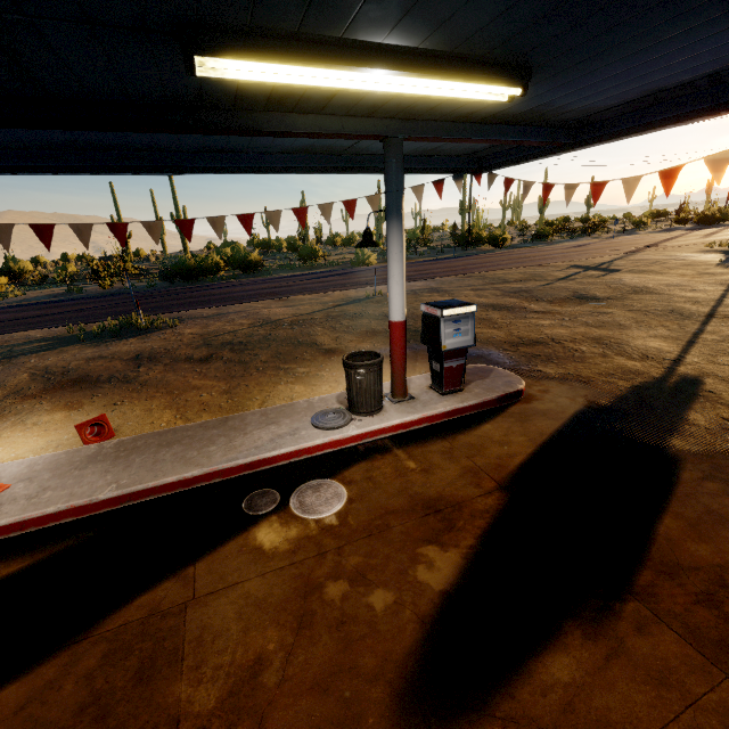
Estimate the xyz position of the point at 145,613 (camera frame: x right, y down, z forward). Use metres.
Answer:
(-1.86, 2.11, 3.09)

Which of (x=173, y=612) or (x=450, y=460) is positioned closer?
(x=173, y=612)

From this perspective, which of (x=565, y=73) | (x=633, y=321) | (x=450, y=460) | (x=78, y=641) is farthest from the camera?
(x=633, y=321)

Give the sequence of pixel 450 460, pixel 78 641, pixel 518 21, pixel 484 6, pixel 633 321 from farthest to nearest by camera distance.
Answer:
pixel 633 321, pixel 450 460, pixel 78 641, pixel 518 21, pixel 484 6

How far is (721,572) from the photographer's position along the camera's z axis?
3207 millimetres

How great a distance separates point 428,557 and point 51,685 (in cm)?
302

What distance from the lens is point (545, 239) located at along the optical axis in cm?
3466

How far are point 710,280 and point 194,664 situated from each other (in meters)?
18.8

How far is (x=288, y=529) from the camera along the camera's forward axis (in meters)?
3.89

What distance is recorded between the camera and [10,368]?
29.8 feet

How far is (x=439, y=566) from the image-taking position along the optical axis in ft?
11.0

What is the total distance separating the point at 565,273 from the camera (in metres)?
17.0

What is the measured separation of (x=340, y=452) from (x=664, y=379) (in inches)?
246

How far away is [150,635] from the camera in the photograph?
9.57 ft

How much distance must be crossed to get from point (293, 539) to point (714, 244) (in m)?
30.8

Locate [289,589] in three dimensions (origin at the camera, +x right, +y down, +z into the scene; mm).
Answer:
(-660, 1991, 3227)

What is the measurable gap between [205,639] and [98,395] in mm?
6281

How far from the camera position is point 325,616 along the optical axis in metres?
2.98

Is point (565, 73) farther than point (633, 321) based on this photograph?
No

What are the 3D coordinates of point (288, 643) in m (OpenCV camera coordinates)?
(-0.58, 2.14, 2.80)

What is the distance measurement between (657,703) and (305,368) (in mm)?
7056

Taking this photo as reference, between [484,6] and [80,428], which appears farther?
[80,428]

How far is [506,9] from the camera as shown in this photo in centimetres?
249
